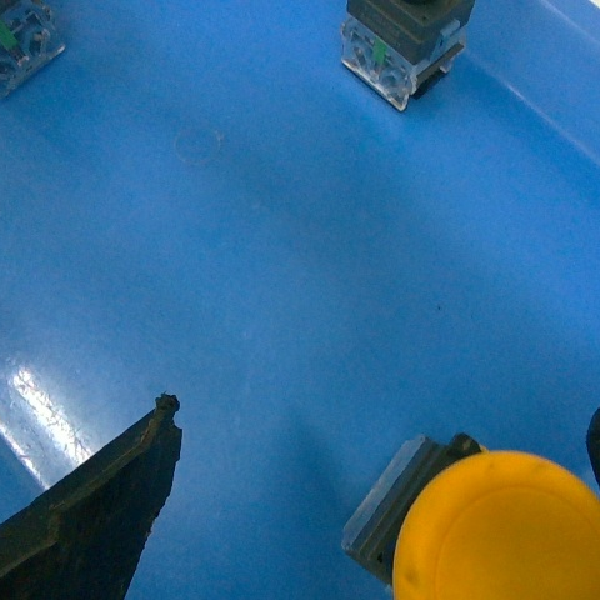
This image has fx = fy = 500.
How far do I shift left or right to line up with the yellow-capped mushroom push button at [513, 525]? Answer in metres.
Right: 0.018 m
